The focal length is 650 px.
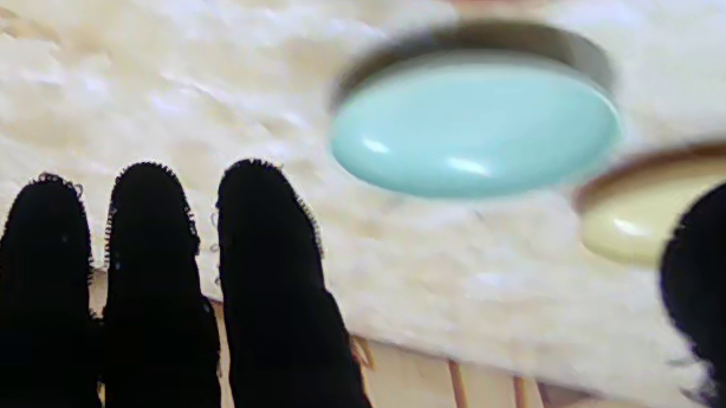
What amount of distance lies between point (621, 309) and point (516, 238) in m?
0.138

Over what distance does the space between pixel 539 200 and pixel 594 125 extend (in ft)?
0.315

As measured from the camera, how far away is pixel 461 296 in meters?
0.506

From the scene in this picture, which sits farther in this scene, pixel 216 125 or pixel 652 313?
pixel 652 313

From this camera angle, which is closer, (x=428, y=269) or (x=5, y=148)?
(x=5, y=148)

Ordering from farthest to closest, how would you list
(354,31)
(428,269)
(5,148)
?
(428,269) → (5,148) → (354,31)

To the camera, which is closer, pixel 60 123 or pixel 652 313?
pixel 60 123

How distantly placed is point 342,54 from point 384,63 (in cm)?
1.6

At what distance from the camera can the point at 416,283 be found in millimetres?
492

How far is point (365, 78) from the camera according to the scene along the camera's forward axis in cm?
26.1

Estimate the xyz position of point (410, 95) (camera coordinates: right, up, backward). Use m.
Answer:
(0.017, 0.041, -0.255)

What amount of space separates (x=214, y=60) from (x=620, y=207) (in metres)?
0.192

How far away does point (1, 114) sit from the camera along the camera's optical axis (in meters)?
0.292

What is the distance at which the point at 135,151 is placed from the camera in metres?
0.325

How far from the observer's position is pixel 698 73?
257 millimetres

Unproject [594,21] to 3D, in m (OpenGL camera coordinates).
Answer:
(0.072, 0.060, -0.231)

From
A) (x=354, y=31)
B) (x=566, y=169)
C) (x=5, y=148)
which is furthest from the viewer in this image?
(x=5, y=148)

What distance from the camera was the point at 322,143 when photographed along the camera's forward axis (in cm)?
31.0

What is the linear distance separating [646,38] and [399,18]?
0.080 meters

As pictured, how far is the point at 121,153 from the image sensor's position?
0.326 m

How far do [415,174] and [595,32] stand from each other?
0.307 ft

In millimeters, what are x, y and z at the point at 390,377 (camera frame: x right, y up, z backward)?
(19, -153, -615)

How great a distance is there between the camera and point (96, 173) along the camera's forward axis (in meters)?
0.349
